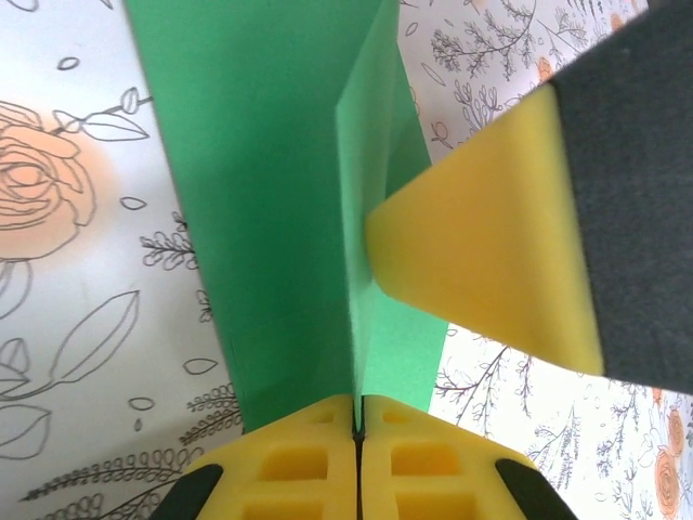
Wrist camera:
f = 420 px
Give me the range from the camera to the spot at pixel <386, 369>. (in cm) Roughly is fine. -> Approximately 12 cm.
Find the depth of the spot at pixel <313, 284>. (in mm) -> Approximately 103 mm.
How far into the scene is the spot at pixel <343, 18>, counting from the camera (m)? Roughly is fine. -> Approximately 0.12 m.
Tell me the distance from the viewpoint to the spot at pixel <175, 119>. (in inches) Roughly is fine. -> Approximately 4 in.
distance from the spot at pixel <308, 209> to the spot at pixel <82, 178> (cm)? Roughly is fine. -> Approximately 5 cm.
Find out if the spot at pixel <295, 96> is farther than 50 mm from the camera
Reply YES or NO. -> YES.
